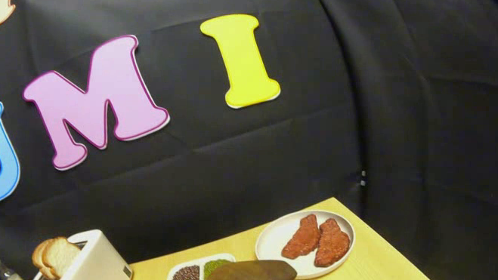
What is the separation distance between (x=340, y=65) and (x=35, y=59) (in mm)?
917

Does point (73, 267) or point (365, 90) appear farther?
point (365, 90)

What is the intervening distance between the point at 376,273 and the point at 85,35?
89.1 centimetres

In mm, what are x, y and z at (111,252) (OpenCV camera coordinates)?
(-299, 274, 413)

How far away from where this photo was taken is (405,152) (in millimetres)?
645

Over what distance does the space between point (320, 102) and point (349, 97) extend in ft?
0.421

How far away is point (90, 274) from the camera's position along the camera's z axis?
31.3 centimetres

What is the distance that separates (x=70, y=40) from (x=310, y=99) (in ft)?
2.335

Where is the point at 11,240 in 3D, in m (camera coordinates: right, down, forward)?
(-0.755, 0.328, 0.421)

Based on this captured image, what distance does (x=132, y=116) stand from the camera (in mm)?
556

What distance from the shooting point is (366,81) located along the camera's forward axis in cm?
69.4

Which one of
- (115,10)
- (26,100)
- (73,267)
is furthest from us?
(115,10)

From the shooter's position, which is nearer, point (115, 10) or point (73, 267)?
point (73, 267)

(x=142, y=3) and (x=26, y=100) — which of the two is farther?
(x=142, y=3)

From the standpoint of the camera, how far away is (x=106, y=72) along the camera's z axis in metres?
0.521

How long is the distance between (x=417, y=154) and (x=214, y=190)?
62.9cm

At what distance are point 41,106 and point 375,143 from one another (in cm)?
100.5

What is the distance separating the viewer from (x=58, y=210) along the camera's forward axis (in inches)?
19.45

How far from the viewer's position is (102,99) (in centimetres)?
52.4

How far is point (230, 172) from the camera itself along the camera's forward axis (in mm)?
652

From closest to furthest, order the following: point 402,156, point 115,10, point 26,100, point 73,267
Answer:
point 73,267
point 26,100
point 115,10
point 402,156

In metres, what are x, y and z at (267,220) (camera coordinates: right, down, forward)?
(0.061, 0.278, 0.706)

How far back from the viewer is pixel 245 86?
0.643m
